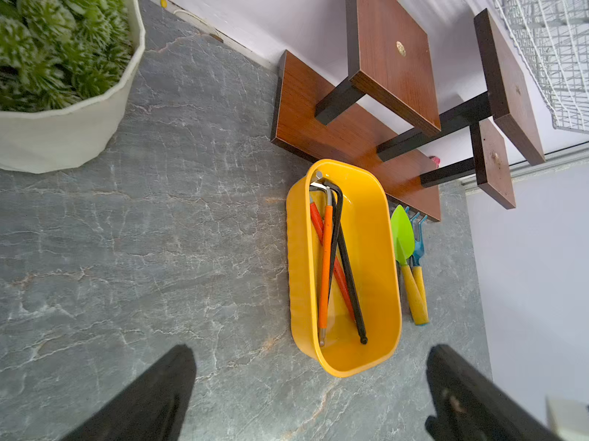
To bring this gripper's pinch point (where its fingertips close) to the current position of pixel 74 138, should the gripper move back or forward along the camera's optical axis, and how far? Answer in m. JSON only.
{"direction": "forward", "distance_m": 0.066}

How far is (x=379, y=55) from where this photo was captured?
25.0 cm

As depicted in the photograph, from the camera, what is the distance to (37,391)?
0.193m

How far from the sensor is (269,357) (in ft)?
0.972

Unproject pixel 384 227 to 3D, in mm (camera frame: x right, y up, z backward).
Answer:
(139, -10, -374)

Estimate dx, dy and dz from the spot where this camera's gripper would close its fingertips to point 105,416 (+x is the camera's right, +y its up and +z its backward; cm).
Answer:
(-5.5, 0.1, 2.7)

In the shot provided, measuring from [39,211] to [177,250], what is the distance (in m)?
0.106

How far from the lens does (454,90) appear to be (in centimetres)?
44.8

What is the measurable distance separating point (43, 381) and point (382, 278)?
36.5cm

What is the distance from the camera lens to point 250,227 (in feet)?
1.021

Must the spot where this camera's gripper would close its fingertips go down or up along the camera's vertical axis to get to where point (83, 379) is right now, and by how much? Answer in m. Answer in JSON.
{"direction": "down", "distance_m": 0.069}

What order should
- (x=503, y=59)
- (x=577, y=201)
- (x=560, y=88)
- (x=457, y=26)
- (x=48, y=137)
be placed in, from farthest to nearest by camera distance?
(x=577, y=201)
(x=457, y=26)
(x=503, y=59)
(x=560, y=88)
(x=48, y=137)

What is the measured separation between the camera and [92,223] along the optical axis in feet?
0.744

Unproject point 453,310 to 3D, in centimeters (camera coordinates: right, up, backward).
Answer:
(38.1, -20.2, -57.6)

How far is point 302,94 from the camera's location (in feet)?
1.260

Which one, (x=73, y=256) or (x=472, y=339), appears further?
(x=472, y=339)

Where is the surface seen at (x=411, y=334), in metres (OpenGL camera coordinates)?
(0.222, -0.202, -0.461)

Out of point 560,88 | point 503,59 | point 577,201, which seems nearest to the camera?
point 560,88

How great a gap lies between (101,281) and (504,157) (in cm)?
66.6

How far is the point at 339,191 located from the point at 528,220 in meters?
0.638

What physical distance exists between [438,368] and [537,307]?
791mm

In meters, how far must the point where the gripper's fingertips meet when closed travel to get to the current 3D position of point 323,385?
0.284

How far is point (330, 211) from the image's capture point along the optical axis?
1.119 feet

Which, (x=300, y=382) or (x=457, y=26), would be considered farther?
(x=457, y=26)

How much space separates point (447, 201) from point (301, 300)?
0.581m

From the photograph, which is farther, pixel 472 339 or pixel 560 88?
pixel 472 339

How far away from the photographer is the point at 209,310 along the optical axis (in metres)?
0.268
